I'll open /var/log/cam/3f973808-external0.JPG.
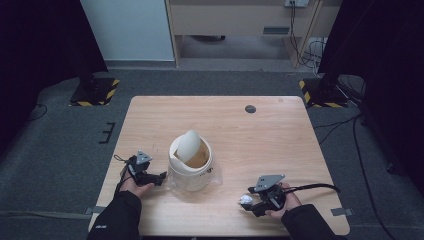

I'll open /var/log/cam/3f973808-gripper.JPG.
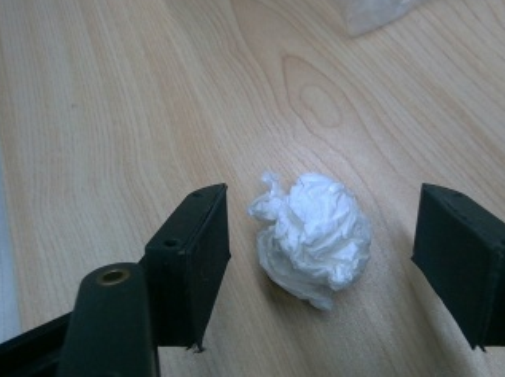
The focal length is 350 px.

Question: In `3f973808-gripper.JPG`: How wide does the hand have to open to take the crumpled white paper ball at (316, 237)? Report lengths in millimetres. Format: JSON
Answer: {"value_mm": 36}

